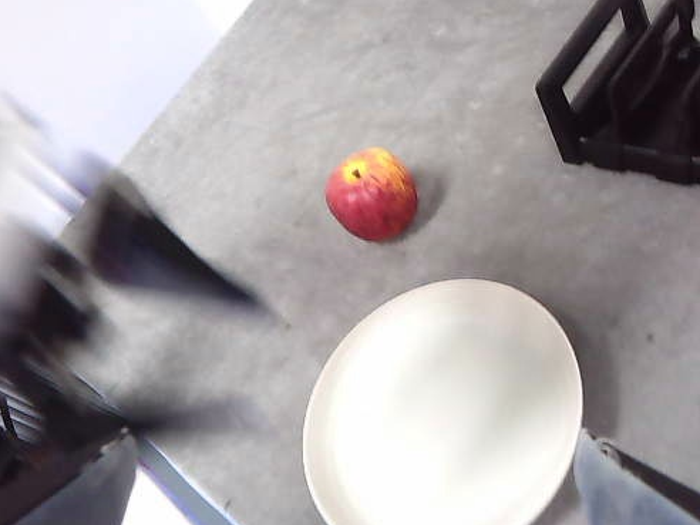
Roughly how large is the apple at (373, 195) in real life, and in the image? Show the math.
True span ≈ 7.6 cm
Opposite edges: (341, 163), (406, 227)
Apparent span = √((406 - 341)² + (227 - 163)²) = 91 px
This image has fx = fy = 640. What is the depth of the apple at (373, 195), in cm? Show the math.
Distance from the camera = focal length × true span / apparent span = 640 × 7.6 / 91 = 53.5 cm
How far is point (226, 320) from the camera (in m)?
0.61
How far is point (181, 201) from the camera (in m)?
0.76
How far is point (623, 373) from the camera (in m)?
0.40
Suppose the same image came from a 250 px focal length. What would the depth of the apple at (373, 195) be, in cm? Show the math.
Distance from the camera = focal length × true span / apparent span = 250 × 7.6 / 91 = 20.9 cm
